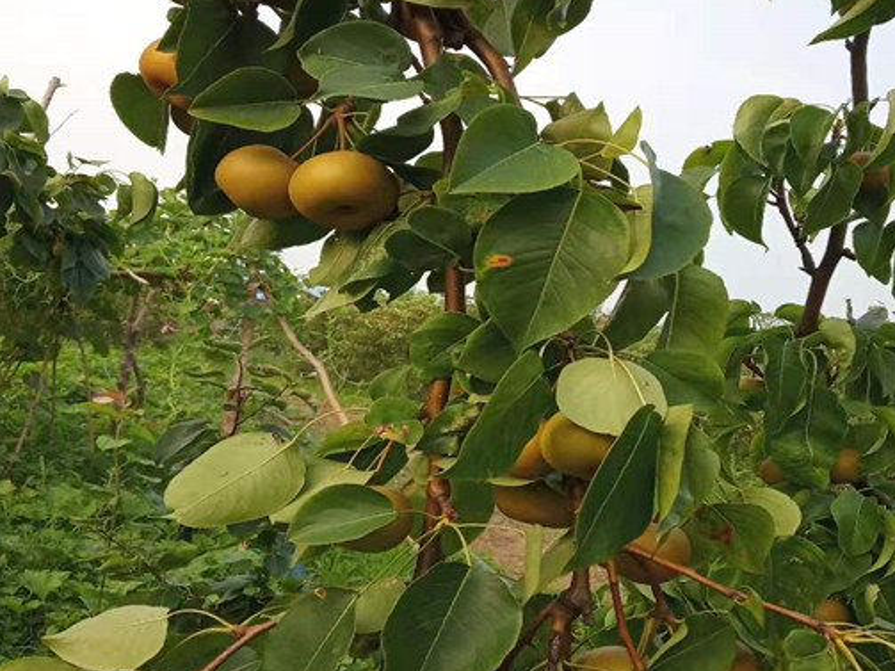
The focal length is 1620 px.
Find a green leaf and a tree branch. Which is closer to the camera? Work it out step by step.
Green leaf: pixel (620, 492), depth ≈ 96.5 cm
Tree branch: pixel (844, 226), depth ≈ 186.4 cm
Comparison: 96.5 < 186.4
Closer: green leaf
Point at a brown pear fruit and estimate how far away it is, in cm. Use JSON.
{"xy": [344, 191], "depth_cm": 113.3}
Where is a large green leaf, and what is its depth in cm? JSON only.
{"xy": [548, 260], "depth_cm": 100.9}
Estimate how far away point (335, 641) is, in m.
1.065
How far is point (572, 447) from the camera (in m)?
1.029
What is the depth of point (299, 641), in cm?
106.2
